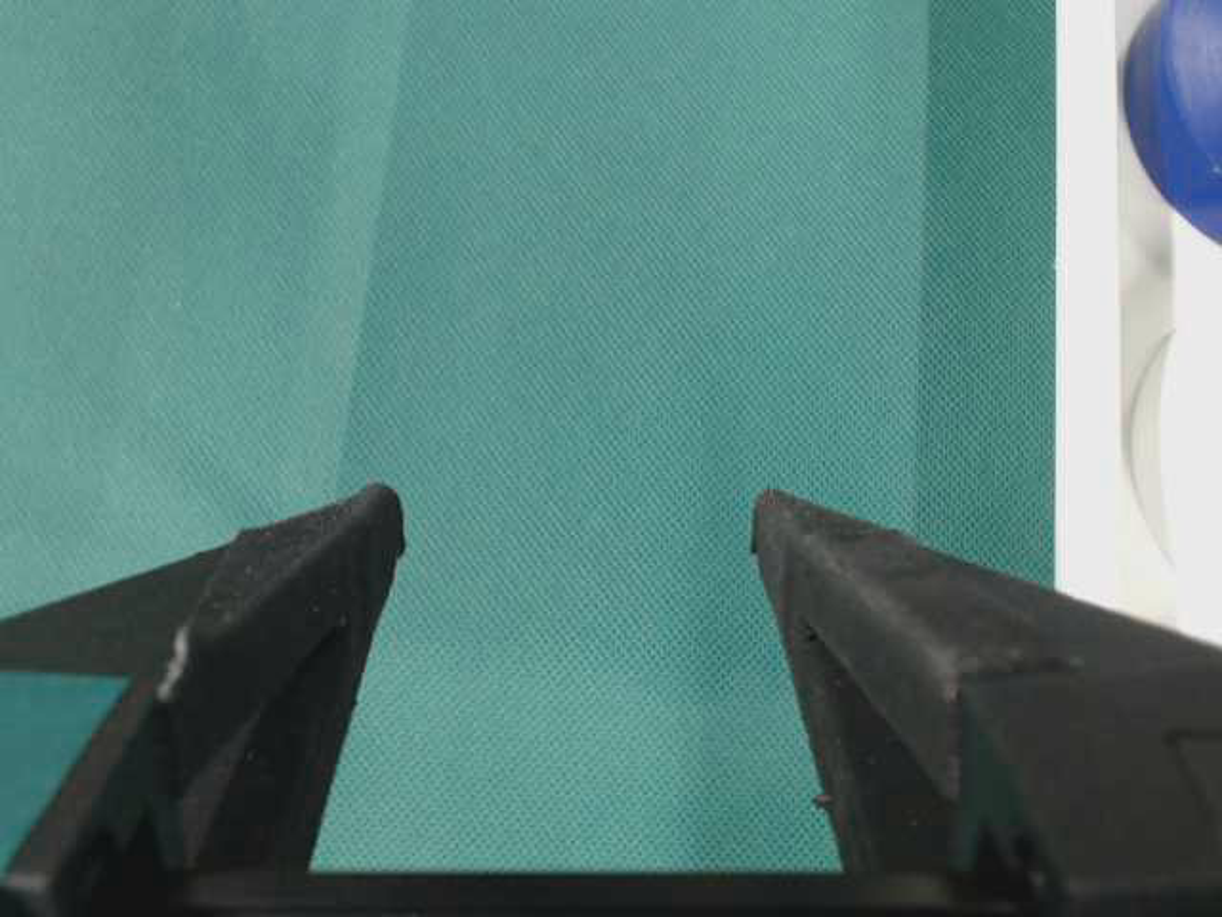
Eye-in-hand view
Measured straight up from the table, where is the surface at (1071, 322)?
Its height is 4.1cm.
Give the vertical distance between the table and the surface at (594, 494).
It's 0.0cm up.
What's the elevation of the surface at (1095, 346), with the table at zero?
It's 4.1cm up.
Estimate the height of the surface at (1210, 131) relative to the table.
It's 2.0cm up.
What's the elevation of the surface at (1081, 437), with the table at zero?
It's 4.0cm up.
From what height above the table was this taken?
The camera is at 24.2cm.
